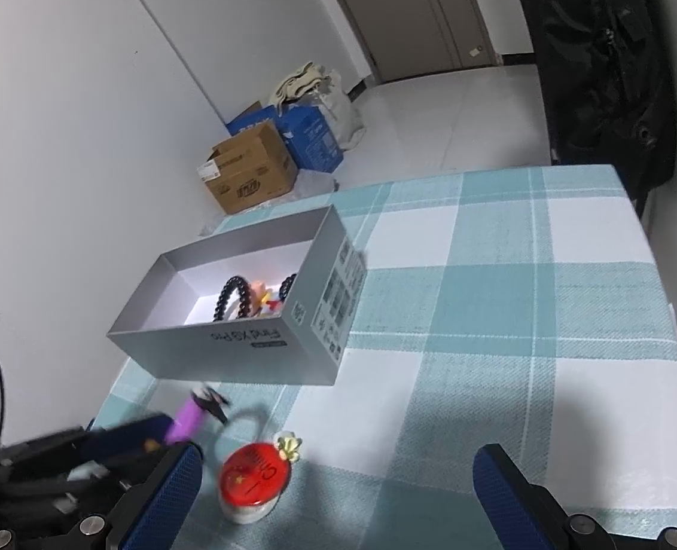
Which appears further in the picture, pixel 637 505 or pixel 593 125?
pixel 593 125

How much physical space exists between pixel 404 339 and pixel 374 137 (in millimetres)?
1575

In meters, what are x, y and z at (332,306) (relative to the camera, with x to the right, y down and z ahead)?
(-0.003, 0.019, 0.220)

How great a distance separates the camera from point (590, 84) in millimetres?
307

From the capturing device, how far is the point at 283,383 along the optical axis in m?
0.223

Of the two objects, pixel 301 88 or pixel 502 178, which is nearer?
pixel 502 178

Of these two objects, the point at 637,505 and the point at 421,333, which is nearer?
the point at 637,505

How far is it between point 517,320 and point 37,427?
1.114m

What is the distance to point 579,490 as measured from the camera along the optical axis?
11.0cm

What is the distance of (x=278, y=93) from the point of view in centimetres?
142.3

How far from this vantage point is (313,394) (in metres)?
0.209

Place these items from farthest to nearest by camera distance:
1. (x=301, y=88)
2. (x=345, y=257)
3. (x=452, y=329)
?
(x=301, y=88), (x=345, y=257), (x=452, y=329)

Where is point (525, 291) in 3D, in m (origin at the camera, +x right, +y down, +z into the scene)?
(0.111, 0.006, 0.200)

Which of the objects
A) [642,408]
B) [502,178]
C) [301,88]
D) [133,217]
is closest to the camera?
[642,408]

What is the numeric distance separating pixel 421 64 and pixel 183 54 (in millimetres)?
1619

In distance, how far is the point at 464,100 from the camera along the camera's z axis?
163.6cm

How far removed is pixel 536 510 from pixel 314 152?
1.428 meters

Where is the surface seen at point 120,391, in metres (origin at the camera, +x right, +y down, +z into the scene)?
(-0.211, 0.103, 0.296)

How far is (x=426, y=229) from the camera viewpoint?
28.4cm

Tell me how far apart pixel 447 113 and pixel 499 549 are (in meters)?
1.747

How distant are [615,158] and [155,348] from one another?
0.515 m

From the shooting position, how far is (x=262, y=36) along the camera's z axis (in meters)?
1.526

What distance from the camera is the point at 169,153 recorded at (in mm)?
1133
